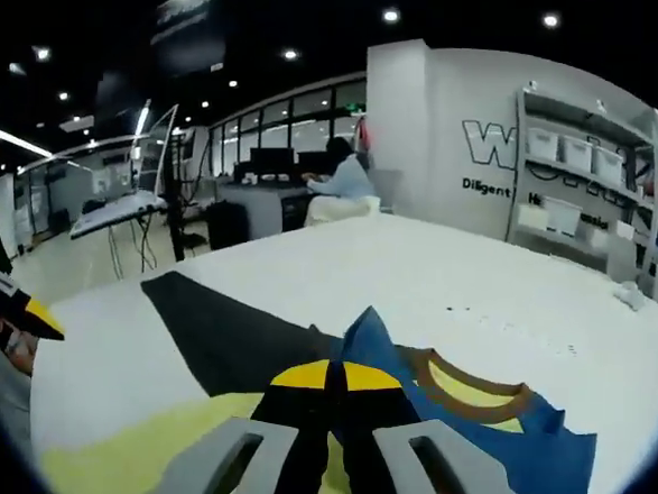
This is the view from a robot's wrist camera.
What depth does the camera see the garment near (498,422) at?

Approximately 12.7 cm.

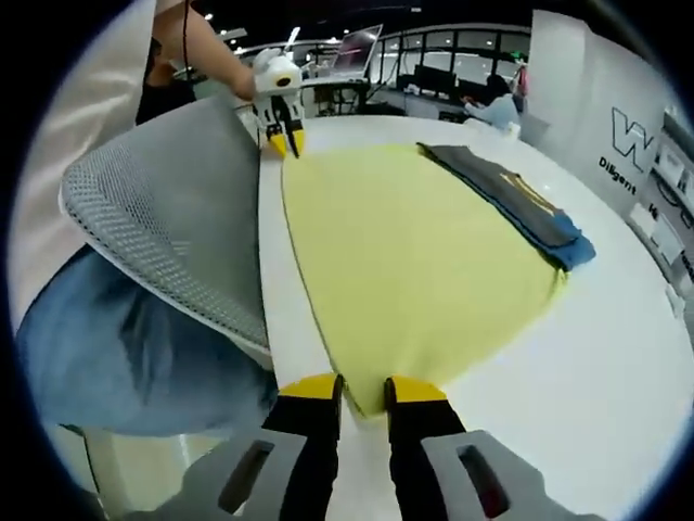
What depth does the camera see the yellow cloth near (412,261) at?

Approximately 18.4 cm.

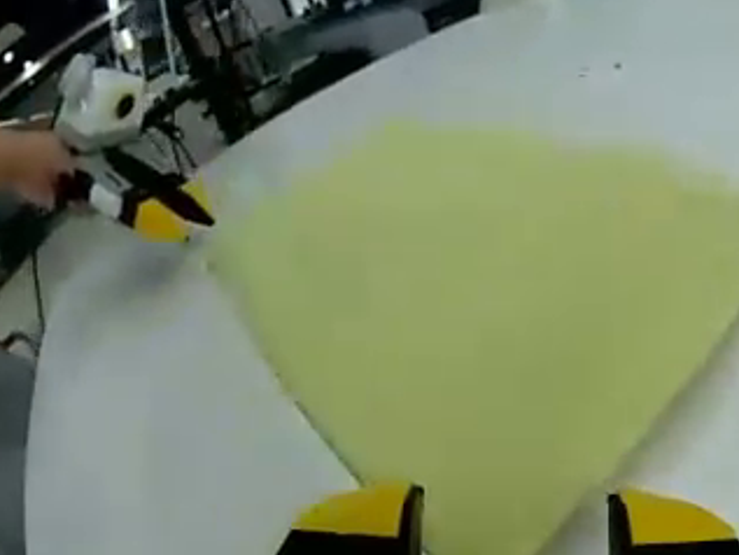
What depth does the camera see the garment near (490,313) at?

Approximately 20.8 cm.

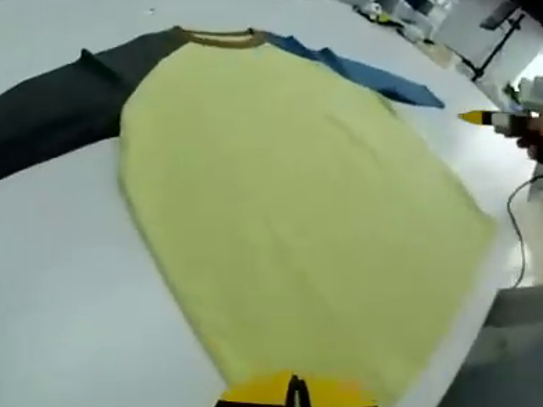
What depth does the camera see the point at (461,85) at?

Approximately 103.6 cm.

